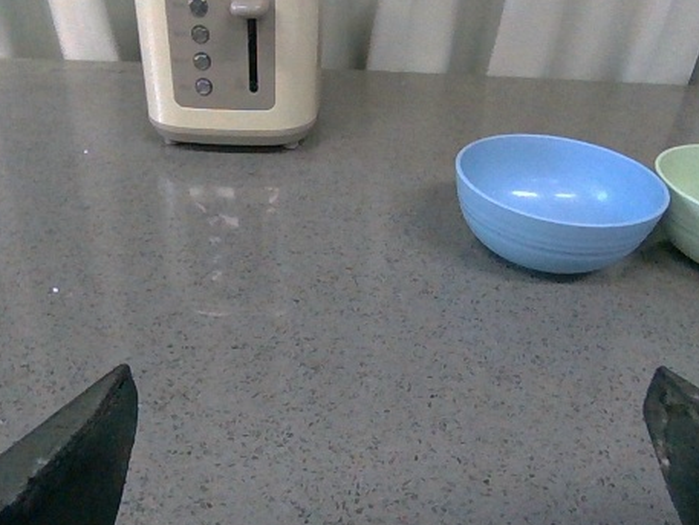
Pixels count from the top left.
distance from camera to the spot at column 8, row 140? Report lengths in cm. Answer in a sentence. I'd estimate 54.4 centimetres.
Tell me the distance from the viewpoint to the spot at column 25, row 456. Report lengths in cm. Tell me briefly. Somewhere near 7.4 centimetres.
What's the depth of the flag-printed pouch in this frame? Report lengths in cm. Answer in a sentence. I can't tell, because I don't see any flag-printed pouch.
Tell me whether the spot at column 167, row 441 is closer to the camera than the blue bowl. Yes or no? yes
